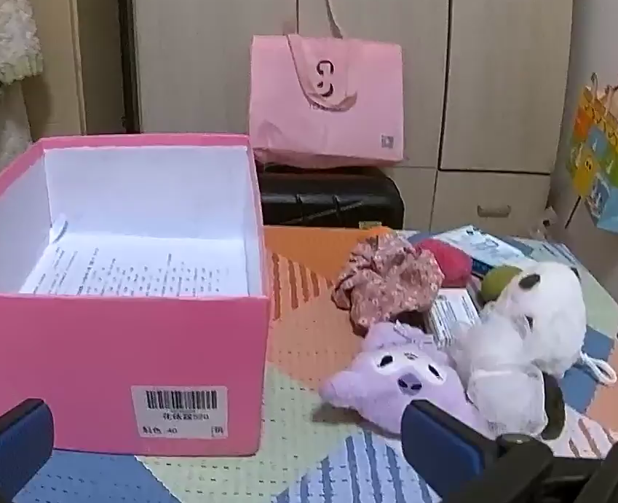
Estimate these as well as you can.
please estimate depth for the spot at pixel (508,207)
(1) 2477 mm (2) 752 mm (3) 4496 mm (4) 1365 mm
4
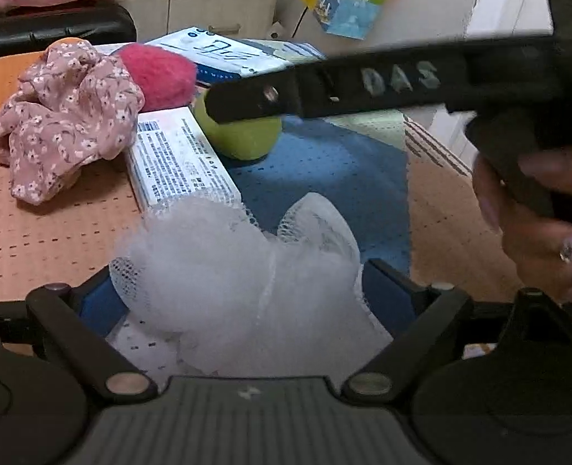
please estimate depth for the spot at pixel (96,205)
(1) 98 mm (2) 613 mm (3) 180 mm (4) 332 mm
3
